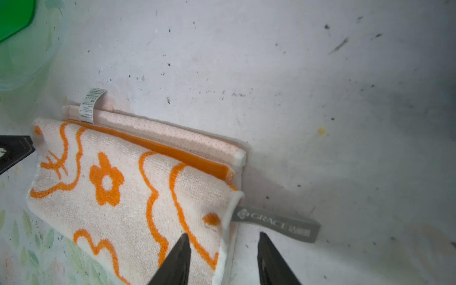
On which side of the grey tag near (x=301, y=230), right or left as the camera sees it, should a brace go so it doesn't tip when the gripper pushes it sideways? right
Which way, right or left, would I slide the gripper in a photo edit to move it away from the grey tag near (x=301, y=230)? left
